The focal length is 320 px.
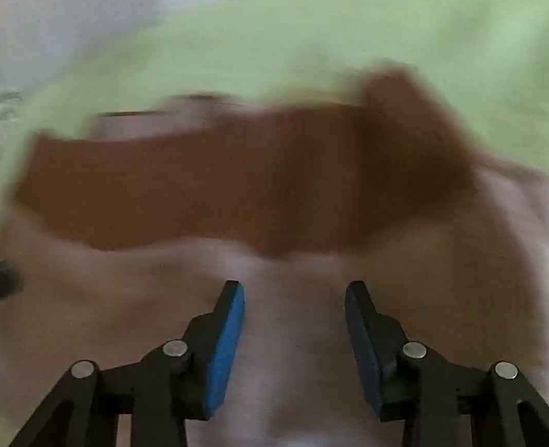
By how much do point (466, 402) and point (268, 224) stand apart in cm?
12.2

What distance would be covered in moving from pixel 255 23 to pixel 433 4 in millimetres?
141

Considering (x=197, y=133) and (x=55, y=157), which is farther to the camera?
(x=55, y=157)

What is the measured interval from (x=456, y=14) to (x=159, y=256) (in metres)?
0.26

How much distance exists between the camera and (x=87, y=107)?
283mm

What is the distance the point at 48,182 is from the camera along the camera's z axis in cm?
24.4

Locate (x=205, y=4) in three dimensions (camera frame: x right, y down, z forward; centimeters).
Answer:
(-6.6, -19.7, 23.2)

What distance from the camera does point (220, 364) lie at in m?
0.09

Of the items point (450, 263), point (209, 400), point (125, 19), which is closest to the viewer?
point (209, 400)

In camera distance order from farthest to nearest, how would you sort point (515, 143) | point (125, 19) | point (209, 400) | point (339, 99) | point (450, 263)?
point (125, 19) > point (339, 99) > point (515, 143) > point (450, 263) > point (209, 400)

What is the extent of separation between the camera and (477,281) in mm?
103

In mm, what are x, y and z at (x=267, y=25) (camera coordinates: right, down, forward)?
(-7, -156, 215)

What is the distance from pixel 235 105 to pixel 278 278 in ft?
0.40

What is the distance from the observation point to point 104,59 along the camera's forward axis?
28.5cm

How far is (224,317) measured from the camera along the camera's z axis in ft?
0.33

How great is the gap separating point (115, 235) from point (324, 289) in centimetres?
14.1

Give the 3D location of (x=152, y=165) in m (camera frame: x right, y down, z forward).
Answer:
(-0.086, -0.039, 0.207)

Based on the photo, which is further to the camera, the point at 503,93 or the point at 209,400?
the point at 503,93

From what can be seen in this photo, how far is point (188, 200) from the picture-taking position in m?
0.18

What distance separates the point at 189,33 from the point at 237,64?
6.7 cm

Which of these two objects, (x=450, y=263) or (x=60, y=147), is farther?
(x=60, y=147)

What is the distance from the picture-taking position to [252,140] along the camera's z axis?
0.18 meters

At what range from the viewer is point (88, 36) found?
0.27 metres
